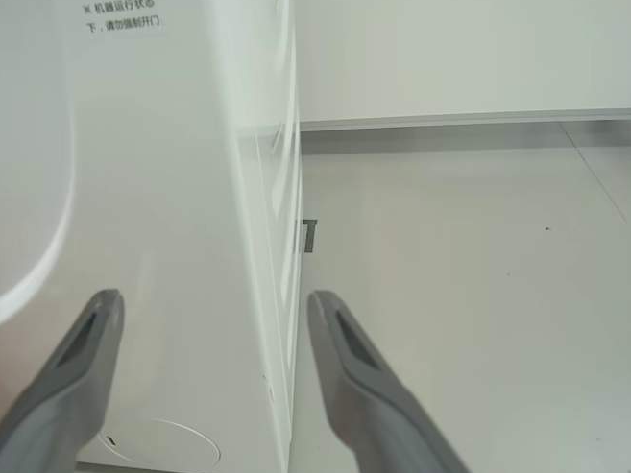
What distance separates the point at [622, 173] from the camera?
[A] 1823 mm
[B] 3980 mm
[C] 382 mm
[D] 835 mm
[D] 835 mm
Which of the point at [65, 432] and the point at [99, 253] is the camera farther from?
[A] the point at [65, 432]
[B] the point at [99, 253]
[B] the point at [99, 253]
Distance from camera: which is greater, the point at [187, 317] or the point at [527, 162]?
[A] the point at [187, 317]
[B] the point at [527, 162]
[B] the point at [527, 162]
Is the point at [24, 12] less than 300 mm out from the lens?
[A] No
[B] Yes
[B] Yes
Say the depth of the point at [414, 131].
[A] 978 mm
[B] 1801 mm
[A] 978 mm
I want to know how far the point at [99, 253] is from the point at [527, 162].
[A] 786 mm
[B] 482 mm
[A] 786 mm
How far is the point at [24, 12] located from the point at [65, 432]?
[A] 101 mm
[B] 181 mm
[B] 181 mm
